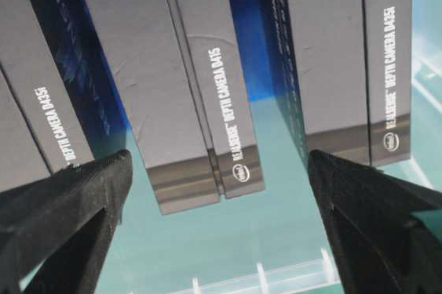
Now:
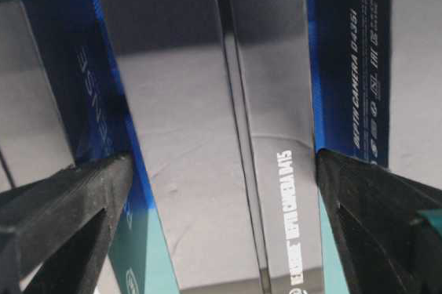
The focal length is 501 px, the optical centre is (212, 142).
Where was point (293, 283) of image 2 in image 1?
[234, 159]
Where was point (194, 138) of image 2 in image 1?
[143, 40]
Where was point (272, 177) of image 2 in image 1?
[207, 70]
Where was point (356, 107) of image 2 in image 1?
[276, 18]
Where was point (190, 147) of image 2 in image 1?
[141, 48]
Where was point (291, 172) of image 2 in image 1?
[221, 66]
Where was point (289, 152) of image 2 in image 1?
[218, 49]
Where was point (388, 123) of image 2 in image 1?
[290, 21]
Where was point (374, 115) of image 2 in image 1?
[284, 20]
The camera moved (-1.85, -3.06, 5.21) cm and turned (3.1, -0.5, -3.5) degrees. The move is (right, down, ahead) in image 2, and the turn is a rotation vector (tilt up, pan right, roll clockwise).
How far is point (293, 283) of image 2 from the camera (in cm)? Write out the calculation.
Same point in image 1: (234, 159)
Lens distortion: small
Without the rotation = (234, 159) rotated by (-3.1, 0.5, 3.5) degrees = (237, 188)
Disparity in y = 188 − 283 = -95 px
Pixels from centre = 188 − 142 = 46 px
Depth = (focal length × move down − pixels from centre × move ahead) / disparity = (501 × (-3.06) − 46 × 5.21) / (-95) = (-1533.06 − 239.66) / (-95) = -1772.72 / (-95) = 18.7 cm
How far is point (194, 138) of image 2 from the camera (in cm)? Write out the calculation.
Same point in image 1: (143, 40)
Lens distortion: small
Without the rotation = (143, 40) rotated by (-3.1, 0.5, 3.5) degrees = (154, 64)
Disparity in y = 64 − 138 = -74 px
Pixels from centre = 64 − 142 = -78 px
Depth = (focal length × move down − pixels from centre × move ahead) / disparity = (501 × (-3.06) − (-78) × 5.21) / (-74) = (-1533.06 − (-406.38)) / (-74) = -1126.68 / (-74) = 15.2 cm
